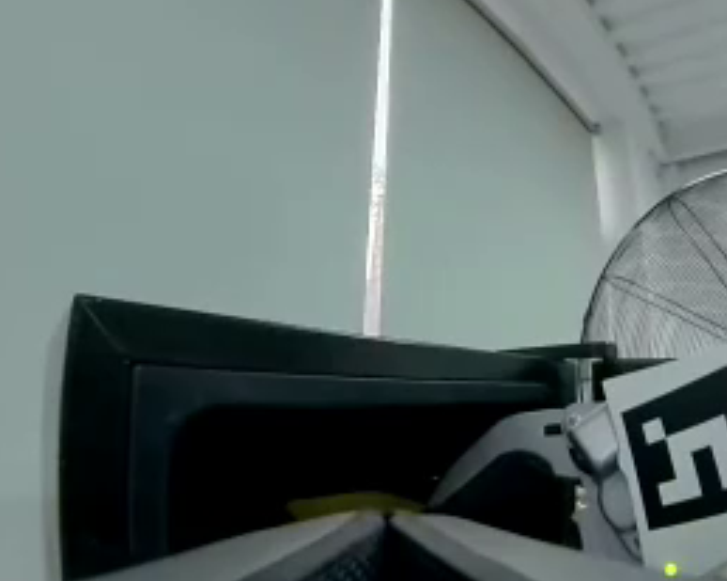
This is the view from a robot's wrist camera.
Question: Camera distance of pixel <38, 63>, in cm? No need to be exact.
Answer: 60

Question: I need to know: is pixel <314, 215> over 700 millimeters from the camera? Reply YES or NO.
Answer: YES

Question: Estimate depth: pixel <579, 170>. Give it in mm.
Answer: 2168

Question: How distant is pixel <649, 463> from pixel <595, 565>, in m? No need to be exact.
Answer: 0.11

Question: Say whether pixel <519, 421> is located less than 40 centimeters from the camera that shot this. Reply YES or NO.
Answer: YES

